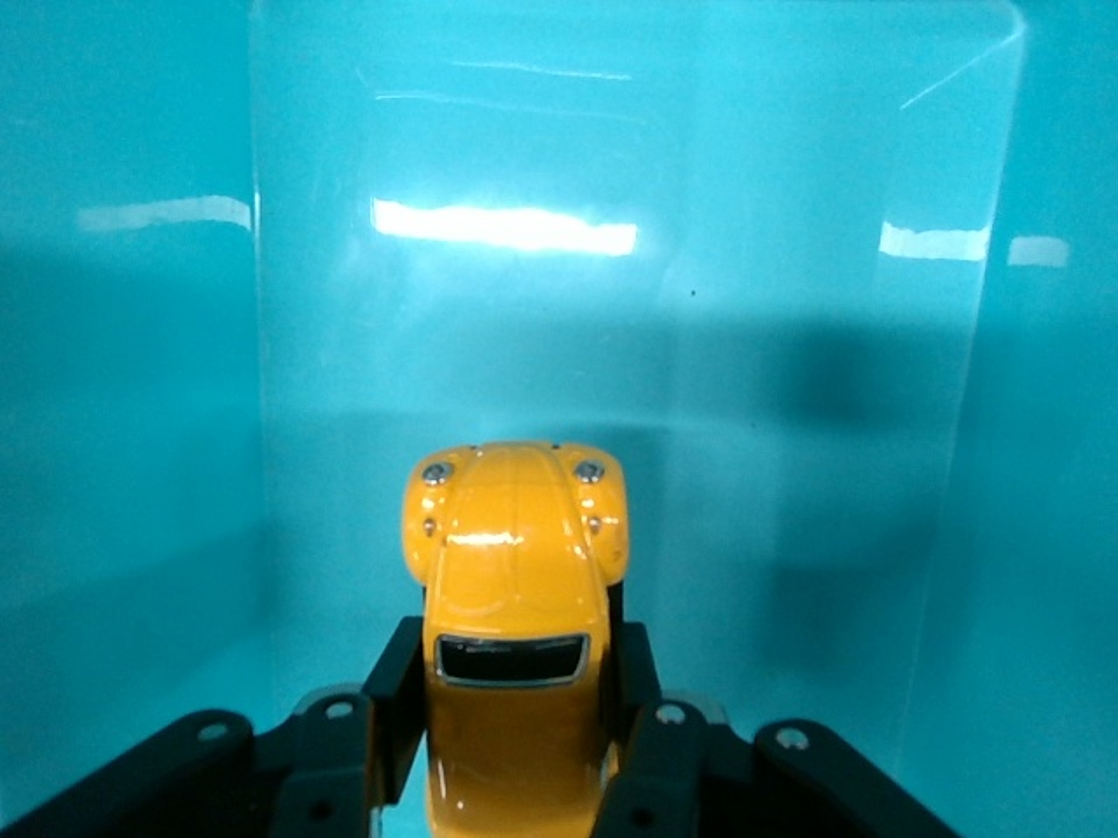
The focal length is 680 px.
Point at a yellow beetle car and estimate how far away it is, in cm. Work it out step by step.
Position in the image: (514, 524)
Endpoints: (423, 639), (608, 639)
Size in pixels = 608 − 423 = 185 px
Real size ≈ 3.6 cm
Distance from the camera = focal length × real size ÷ size in pixels = 680 × 3.6 ÷ 185 = 13.2 cm
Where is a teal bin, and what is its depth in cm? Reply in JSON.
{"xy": [778, 252], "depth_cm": 20.0}
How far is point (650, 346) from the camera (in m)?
0.21
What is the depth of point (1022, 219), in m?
0.18
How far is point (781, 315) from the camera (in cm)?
20.3
